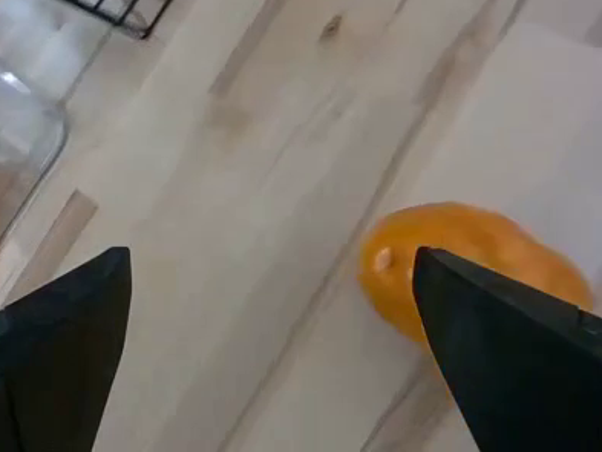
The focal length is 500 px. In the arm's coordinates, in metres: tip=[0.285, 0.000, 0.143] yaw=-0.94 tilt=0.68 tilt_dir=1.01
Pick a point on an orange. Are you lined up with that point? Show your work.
Orange: at (458, 235)
Going straight down, the gripper lands at: (338, 298)
Gap right in the image ≈ 0.053 m
Gap up in the image ≈ 0.020 m
Image right, in the arm's axes = (cos(yaw), sin(yaw)) = (cos(-0.94), sin(-0.94)) = (0.590, -0.808)
Image up, in the arm's axes = (-sin(yaw), cos(yaw)) = (0.808, 0.590)
Move = gap right × image right + gap up × image up = 0.053 × (0.590, -0.808) + 0.020 × (0.808, 0.590) = (0.047, -0.031) m
Goal = tip + move = (0.285, 0.000) + (0.047, -0.031) = (0.332, -0.031) m
Distance to move = √(0.047² + (-0.031)²) = 0.056 m
Lined up (within 0.02 m)? 0.056 ≥ 0.02, so no
